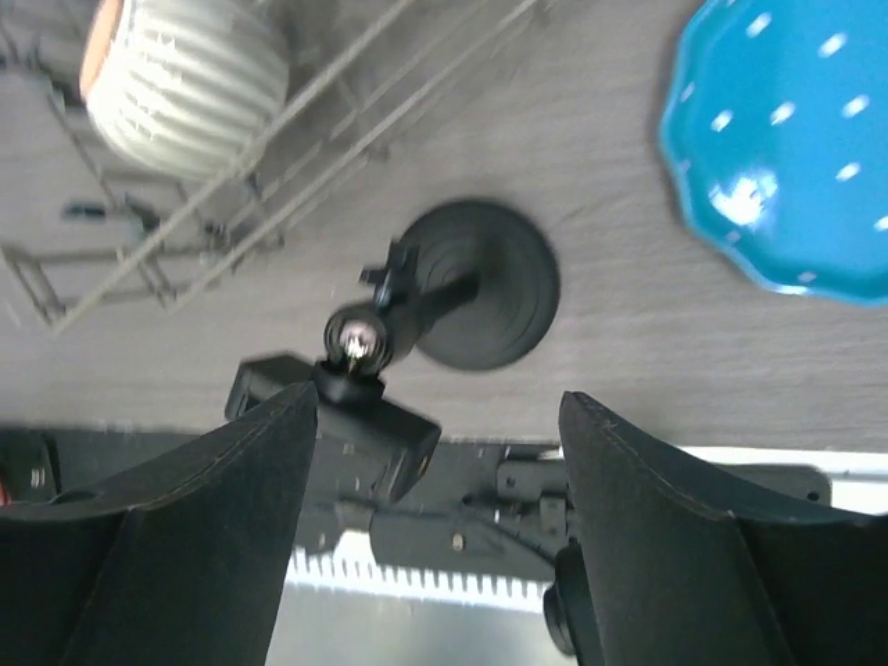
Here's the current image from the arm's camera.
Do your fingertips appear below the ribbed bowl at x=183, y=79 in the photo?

yes

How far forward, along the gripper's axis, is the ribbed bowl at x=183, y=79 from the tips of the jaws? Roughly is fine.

0.16 meters

